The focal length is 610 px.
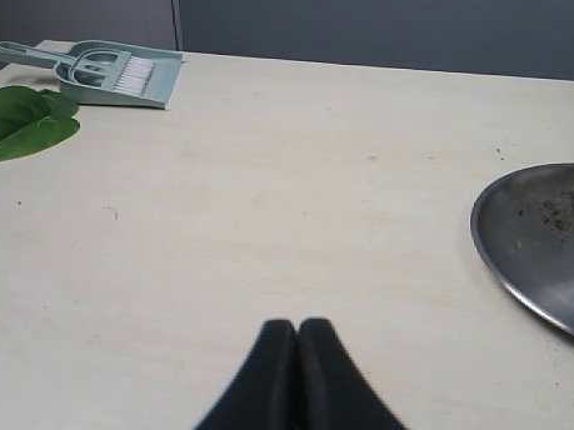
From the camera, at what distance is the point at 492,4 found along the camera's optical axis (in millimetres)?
879

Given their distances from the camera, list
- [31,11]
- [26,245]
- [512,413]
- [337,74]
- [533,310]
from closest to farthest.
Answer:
[512,413] → [533,310] → [26,245] → [337,74] → [31,11]

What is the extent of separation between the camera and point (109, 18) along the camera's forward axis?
1105 mm

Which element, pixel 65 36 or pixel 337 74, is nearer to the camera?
pixel 337 74

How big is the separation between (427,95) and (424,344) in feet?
1.117

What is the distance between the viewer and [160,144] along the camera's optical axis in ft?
1.757

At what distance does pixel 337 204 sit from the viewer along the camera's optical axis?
1.518 ft

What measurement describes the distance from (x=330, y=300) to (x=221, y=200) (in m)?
0.133

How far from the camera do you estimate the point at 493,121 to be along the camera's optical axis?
57.5 centimetres

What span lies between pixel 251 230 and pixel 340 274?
7.6 cm

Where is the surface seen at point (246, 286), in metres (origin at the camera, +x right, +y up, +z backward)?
(-0.025, -0.045, -0.388)

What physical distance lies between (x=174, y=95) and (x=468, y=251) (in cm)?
34.2

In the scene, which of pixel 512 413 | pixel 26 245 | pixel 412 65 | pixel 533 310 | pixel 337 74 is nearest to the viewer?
pixel 512 413

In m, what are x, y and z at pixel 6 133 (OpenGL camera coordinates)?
(-0.243, 0.071, -0.538)

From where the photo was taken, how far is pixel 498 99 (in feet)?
2.019

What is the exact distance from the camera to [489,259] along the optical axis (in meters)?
0.389

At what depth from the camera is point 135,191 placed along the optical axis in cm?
47.5

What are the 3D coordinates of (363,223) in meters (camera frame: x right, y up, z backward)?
(0.055, -0.006, -0.444)

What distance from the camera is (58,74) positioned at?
1.968 feet

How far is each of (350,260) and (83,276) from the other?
0.567 ft

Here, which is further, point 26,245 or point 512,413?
point 26,245

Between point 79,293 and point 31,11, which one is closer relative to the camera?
point 79,293

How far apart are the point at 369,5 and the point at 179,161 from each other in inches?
21.02
